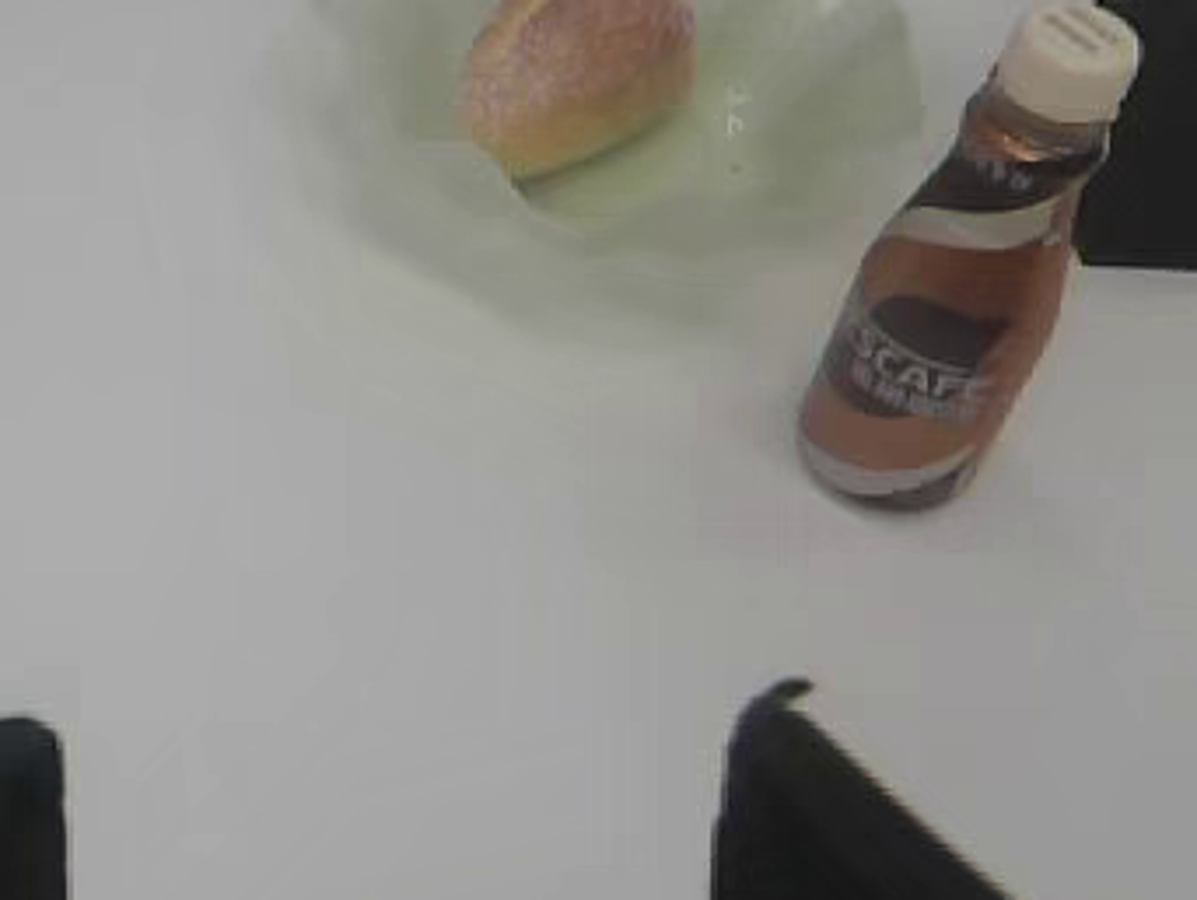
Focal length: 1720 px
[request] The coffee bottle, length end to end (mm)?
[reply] 164
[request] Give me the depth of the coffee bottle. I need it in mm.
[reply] 480
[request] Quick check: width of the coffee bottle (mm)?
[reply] 48
